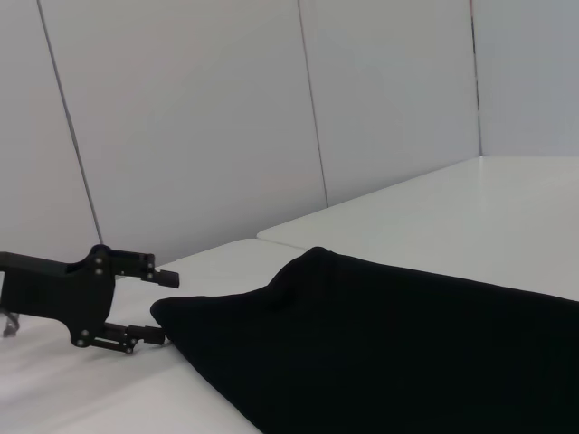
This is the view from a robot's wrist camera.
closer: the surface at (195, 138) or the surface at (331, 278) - The surface at (331, 278)
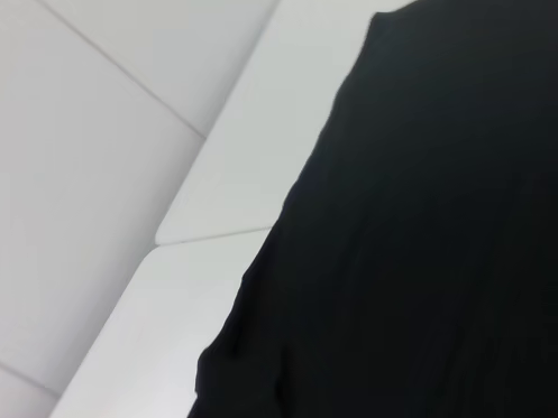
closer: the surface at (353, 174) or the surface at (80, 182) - The surface at (353, 174)
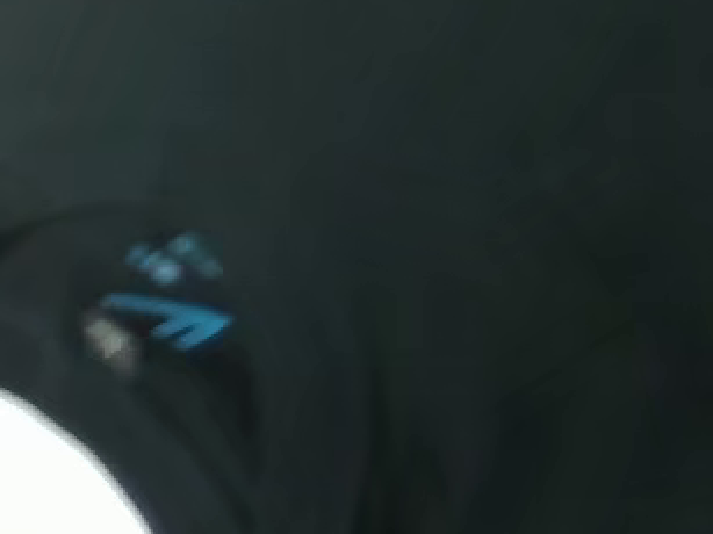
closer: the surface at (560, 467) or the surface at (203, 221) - The surface at (560, 467)
